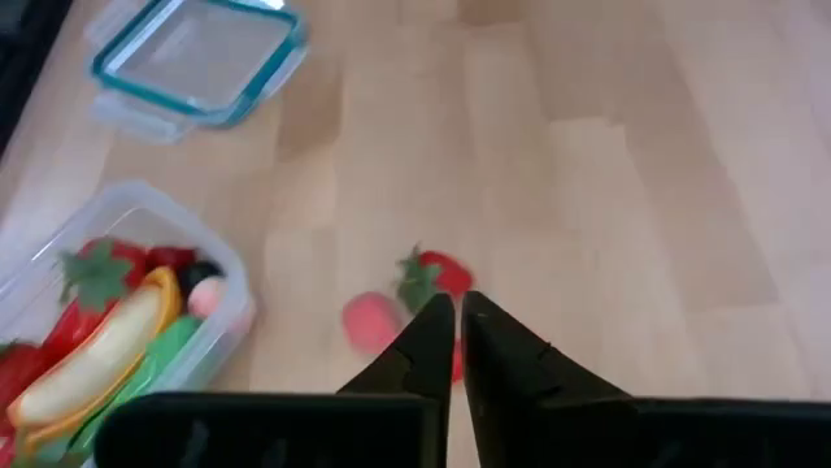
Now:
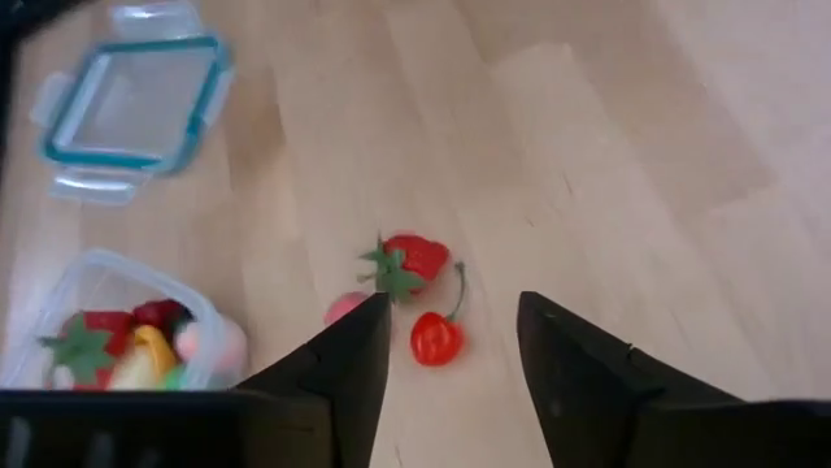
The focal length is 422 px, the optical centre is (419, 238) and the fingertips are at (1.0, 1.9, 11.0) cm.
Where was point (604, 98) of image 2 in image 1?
[645, 182]
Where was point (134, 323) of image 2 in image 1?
[153, 262]
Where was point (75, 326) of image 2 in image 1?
[101, 248]
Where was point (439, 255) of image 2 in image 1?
[465, 279]
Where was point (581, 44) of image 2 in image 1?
[635, 129]
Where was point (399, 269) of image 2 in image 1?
[430, 284]
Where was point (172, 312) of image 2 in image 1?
[188, 263]
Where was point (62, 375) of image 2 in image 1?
[73, 293]
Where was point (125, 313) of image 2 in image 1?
[143, 251]
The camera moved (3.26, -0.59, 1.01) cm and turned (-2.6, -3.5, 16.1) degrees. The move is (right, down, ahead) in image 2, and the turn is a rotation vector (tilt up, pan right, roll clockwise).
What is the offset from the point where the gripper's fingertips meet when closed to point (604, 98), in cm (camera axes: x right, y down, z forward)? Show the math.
Match in image 1: (645, 182)
Lens distortion: small
Without the rotation = (645, 182) rotated by (2.6, 3.5, -16.1) degrees = (653, 93)
Shift in x = 653 − 604 = 49 px
Pixels from centre = 653 − 419 = 234 px
Depth = (focal length × move right − pixels from centre × move ahead) ÷ shift = (422 × 3.26 − 234 × 1.01) ÷ 49 = (1375.72 − 236.34) ÷ 49 = 1139.38 ÷ 49 = 23.3 cm
Right of the camera = (x − centre x) × depth ÷ focal length = (604 − 419) × 23.3 ÷ 422 = 10.2 cm
Down from the camera = (y − centre y) × depth ÷ focal length = (98 − 238) × 23.3 ÷ 422 = -7.7 cm
Offset = (right, down, depth) − fingertips = (10.2, -7.7, 23.3) − (1.0, 1.9, 11.0) = (9.2, -9.6, 12.3) cm
Would the fingertips close on that exact spot? no
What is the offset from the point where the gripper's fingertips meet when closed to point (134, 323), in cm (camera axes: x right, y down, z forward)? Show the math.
Match in image 1: (153, 262)
Lens distortion: small
Without the rotation = (153, 262) rotated by (2.6, 3.5, -16.1) degrees = (202, 309)
Shift in x = 202 − 134 = 68 px
Pixels from centre = 202 − 419 = -217 px
Depth = (focal length × move right − pixels from centre × move ahead) ÷ shift = (422 × 3.26 − (-217) × 1.01) ÷ 68 = (1375.72 − (-219.17)) ÷ 68 = 1594.89 ÷ 68 = 23.5 cm
Right of the camera ≈ -16.1 cm
Down from the camera ≈ 4.8 cm
Offset = (right, down, depth) − fingertips = (-16.1, 4.8, 23.5) − (1.0, 1.9, 11.0) = (-17.1, 2.9, 12.5) cm
Would the fingertips close on that exact spot? no
